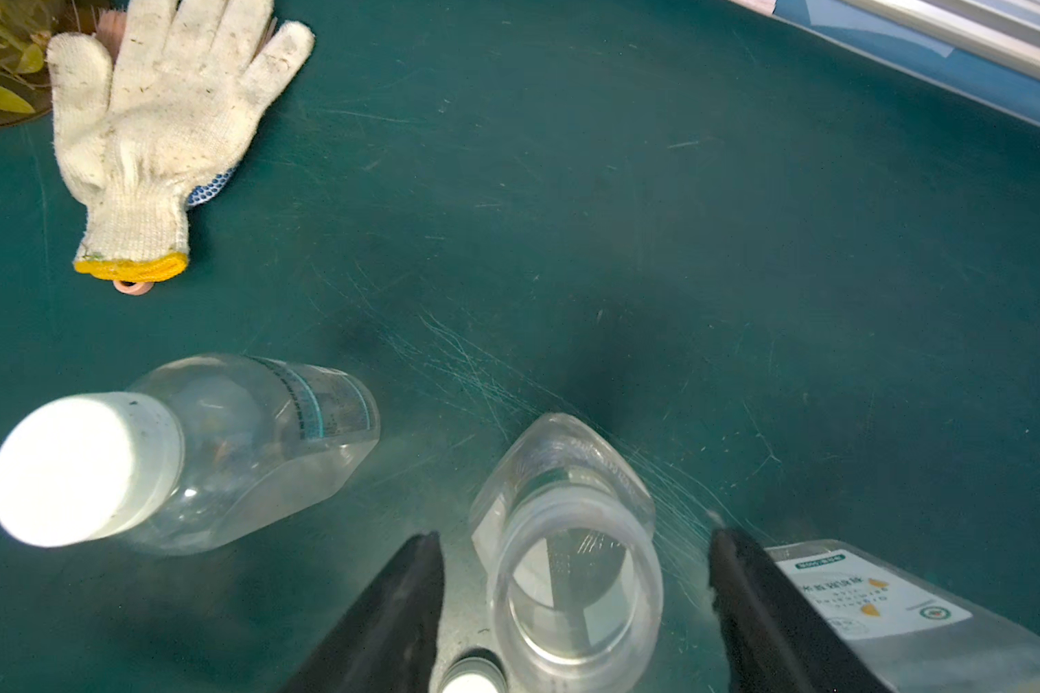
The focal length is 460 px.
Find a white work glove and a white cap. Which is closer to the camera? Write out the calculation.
White work glove: pixel (158, 115), depth ~ 30.4 cm
White cap: pixel (89, 461), depth ~ 13.3 cm
Comparison: 13.3 < 30.4
Closer to the camera: white cap
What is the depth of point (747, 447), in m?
0.31
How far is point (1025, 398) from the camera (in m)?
0.33
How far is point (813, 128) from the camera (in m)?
0.37
